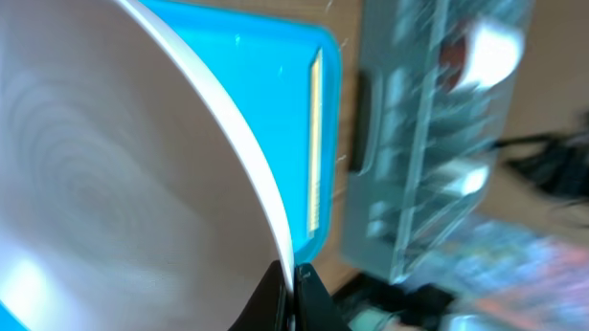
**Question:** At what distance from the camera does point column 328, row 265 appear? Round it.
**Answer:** About 51 centimeters

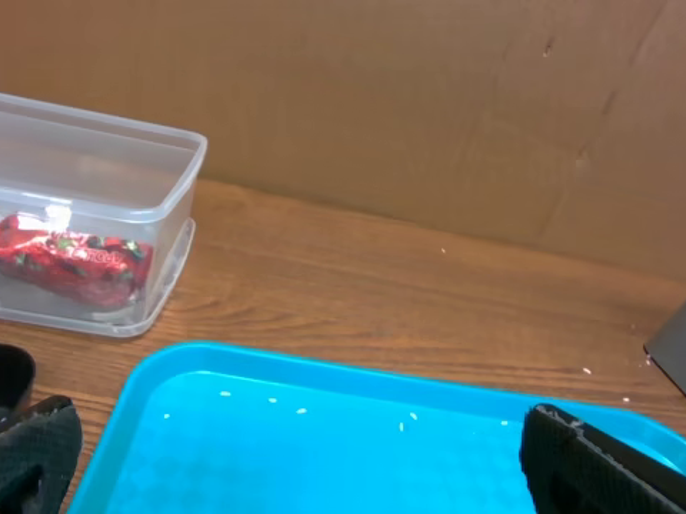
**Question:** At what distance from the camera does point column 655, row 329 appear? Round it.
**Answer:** About 55 centimeters

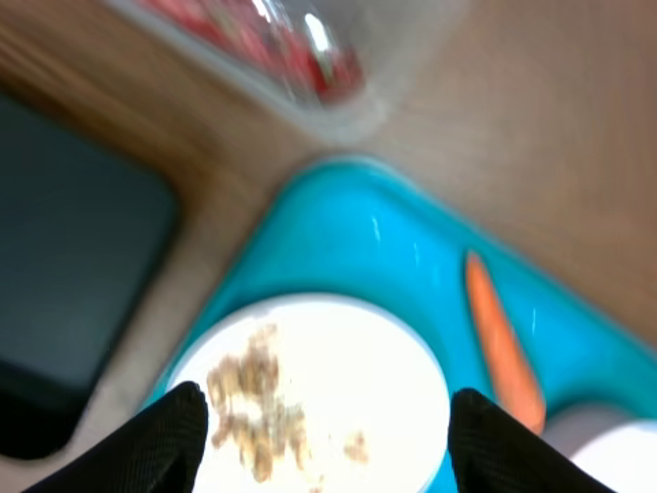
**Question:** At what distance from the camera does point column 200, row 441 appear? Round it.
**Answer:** About 9 centimeters

